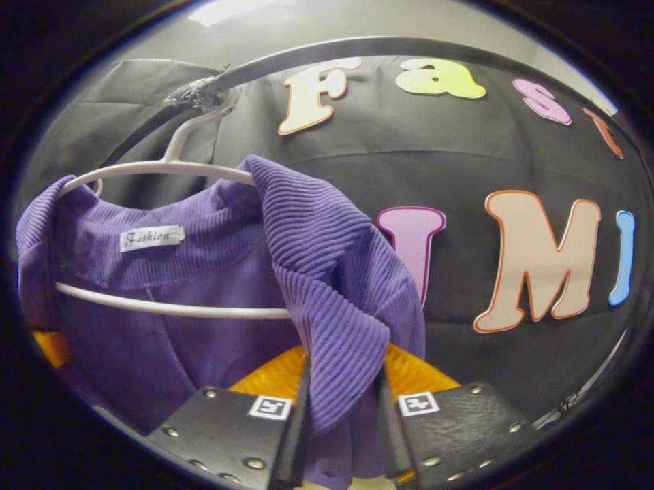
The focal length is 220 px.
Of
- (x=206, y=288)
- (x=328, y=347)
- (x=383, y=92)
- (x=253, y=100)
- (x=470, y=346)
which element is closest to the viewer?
(x=328, y=347)

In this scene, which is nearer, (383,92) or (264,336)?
(264,336)

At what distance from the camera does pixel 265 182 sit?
0.12m

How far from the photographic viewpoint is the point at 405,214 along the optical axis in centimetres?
39.2

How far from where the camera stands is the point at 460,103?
13.24 inches

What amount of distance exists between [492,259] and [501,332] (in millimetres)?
180

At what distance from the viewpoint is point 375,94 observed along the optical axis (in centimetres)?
42.8

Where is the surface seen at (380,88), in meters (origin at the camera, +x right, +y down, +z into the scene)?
(0.131, -0.475, 0.422)

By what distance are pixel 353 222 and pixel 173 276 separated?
4.85 inches

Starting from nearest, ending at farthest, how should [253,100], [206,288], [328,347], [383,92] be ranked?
[328,347] < [206,288] < [383,92] < [253,100]

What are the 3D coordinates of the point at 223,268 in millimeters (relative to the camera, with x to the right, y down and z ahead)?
(-67, 17, 130)

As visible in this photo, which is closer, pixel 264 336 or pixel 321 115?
pixel 264 336

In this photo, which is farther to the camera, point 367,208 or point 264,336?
point 367,208

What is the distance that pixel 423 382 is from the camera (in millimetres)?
74

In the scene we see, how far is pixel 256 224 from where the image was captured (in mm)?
135

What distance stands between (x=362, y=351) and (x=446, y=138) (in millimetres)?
467

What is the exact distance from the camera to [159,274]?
111 mm

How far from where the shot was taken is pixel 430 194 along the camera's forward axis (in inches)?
14.68

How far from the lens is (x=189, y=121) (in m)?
0.10

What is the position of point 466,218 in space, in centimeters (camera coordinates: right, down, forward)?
(25.7, -5.9, 34.0)

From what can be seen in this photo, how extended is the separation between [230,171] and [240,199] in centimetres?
2.1

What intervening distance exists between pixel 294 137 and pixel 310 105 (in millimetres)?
134

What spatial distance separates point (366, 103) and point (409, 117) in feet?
0.42
